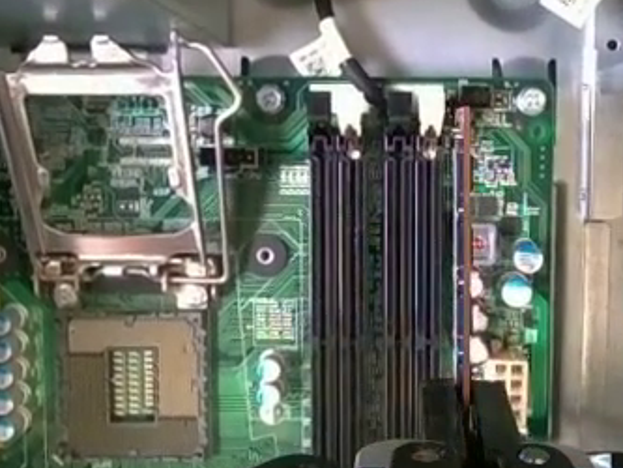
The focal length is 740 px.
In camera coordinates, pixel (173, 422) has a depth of 0.219 m.
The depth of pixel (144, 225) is 0.215 m.
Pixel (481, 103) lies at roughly 0.198 m from the camera.
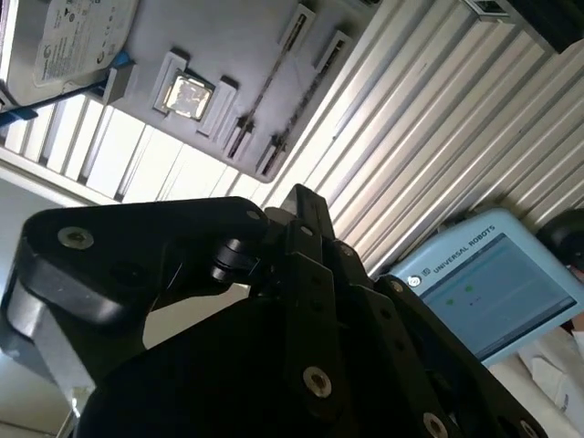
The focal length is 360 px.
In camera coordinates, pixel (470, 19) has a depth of 0.306 m.
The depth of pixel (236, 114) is 0.336 m.
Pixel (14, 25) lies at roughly 0.172 m from the camera.
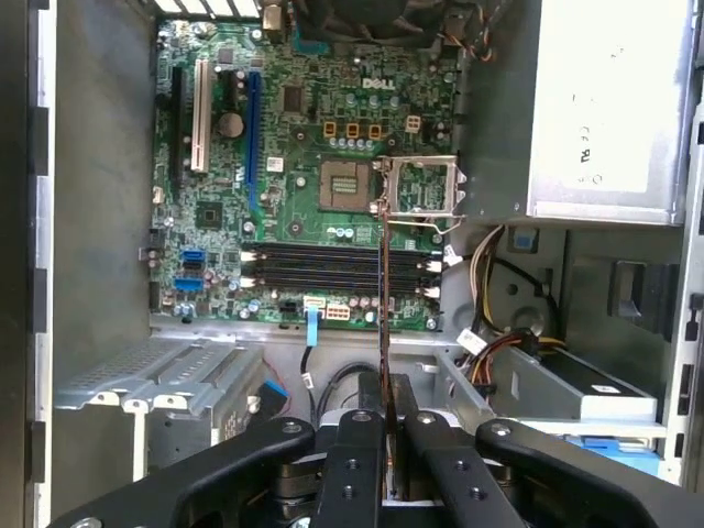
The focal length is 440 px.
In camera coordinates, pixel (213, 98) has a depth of 0.351 m.
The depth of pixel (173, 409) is 0.228 m.
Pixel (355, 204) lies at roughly 0.359 m from the camera.
